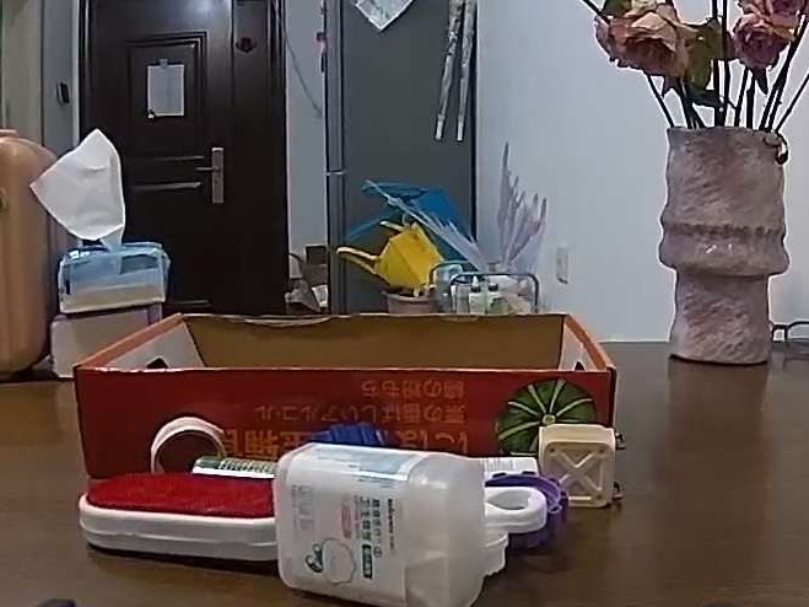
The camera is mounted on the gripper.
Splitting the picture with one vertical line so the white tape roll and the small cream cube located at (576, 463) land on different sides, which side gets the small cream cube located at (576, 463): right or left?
Right.

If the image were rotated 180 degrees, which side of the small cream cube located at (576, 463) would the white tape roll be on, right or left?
Right.

